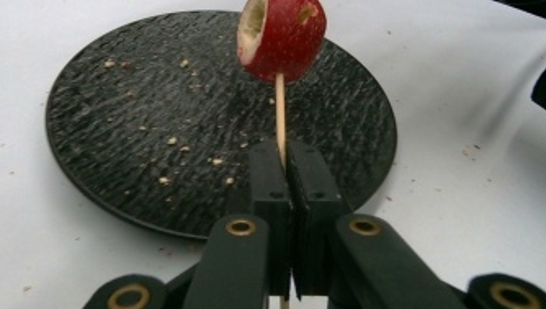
(1) please estimate depth for the spot at (80, 218)
Say it as you would aloud.
Solution: seven inches
(2) Depth of the spot at (259, 44) from the viewer? Say it as you would aloud.
Solution: four inches
(3) Is the spot at (481, 246) less than 10 inches away from where the picture was taken?
Solution: yes
